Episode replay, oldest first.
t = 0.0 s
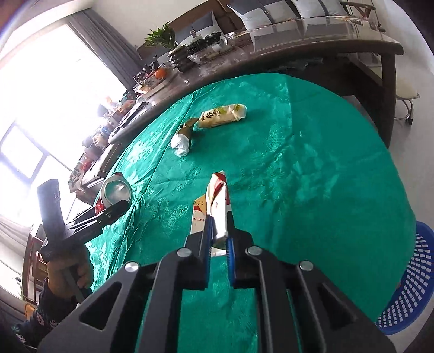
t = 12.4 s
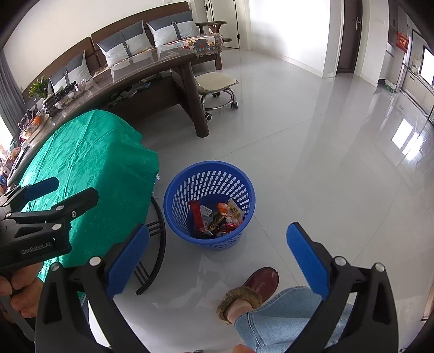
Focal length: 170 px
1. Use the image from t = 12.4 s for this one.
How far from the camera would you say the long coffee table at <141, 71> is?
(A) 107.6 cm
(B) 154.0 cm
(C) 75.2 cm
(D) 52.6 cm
D
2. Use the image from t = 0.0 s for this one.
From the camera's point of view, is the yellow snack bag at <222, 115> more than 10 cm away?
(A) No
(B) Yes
B
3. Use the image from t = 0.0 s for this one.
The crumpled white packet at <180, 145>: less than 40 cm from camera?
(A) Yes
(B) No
A
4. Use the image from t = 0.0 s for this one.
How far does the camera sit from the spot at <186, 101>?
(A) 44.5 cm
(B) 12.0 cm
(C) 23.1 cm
A
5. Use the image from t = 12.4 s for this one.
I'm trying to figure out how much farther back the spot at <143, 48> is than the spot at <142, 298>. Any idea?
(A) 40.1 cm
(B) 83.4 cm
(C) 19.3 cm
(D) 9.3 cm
B
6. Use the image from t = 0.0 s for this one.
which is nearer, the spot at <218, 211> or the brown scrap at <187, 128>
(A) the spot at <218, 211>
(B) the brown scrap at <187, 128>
A
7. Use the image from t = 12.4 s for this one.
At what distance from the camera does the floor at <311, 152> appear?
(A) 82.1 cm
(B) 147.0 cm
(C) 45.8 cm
A
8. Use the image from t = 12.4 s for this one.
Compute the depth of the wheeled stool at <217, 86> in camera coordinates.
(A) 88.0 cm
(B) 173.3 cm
A
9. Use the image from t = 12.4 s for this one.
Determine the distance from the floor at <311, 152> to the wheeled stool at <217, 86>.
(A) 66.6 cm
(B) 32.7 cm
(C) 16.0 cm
A
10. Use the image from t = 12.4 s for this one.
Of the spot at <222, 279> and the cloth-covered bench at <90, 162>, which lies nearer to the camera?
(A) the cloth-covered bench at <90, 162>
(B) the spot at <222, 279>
A
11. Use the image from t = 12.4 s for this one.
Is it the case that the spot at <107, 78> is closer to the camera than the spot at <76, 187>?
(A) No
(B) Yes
A
